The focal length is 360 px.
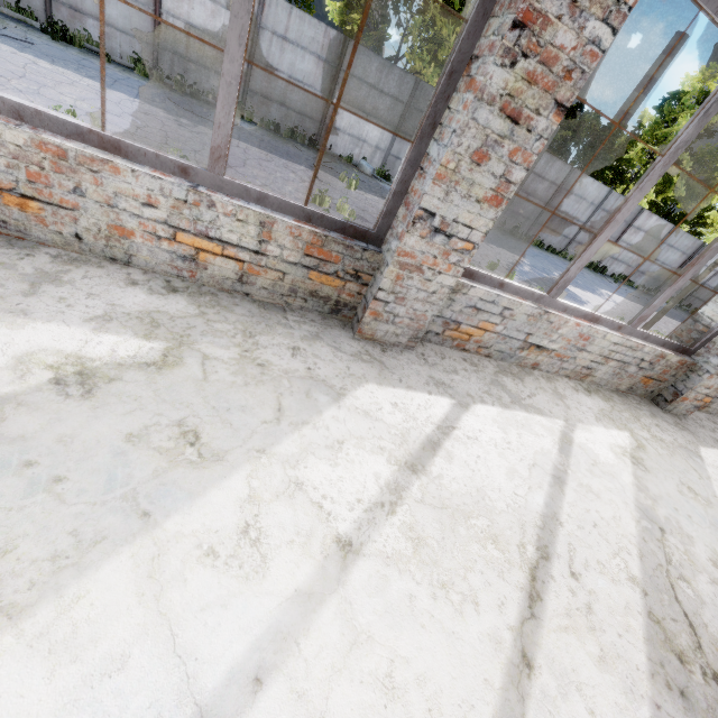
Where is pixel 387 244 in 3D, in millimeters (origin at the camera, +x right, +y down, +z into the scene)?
(225, -905, 2826)

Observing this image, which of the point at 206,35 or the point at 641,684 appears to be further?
the point at 206,35

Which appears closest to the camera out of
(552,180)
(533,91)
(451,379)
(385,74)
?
(533,91)

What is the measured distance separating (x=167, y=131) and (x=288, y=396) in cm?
991

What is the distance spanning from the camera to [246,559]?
1.50 meters

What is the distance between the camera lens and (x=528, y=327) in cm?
365

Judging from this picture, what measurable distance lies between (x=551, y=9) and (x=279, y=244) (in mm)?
2027

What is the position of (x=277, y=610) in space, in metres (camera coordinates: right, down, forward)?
(-0.32, 0.99, 1.41)

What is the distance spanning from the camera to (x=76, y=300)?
2178 mm

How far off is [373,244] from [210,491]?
2146mm

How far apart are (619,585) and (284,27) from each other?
56.4 ft

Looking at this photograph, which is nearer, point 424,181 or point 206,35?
point 424,181

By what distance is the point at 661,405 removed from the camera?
4.80 metres

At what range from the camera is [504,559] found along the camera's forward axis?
202cm

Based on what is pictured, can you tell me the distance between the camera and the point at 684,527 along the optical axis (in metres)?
2.96

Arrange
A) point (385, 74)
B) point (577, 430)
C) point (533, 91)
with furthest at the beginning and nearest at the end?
point (385, 74) > point (577, 430) > point (533, 91)

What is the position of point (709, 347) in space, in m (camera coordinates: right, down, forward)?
(4.36, -0.15, 4.46)

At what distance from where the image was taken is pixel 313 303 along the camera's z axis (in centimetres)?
306

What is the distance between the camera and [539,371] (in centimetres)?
412

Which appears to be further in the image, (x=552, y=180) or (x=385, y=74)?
(x=552, y=180)

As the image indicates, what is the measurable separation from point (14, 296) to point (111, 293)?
465 mm

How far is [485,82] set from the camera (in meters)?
2.04

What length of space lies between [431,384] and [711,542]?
264cm
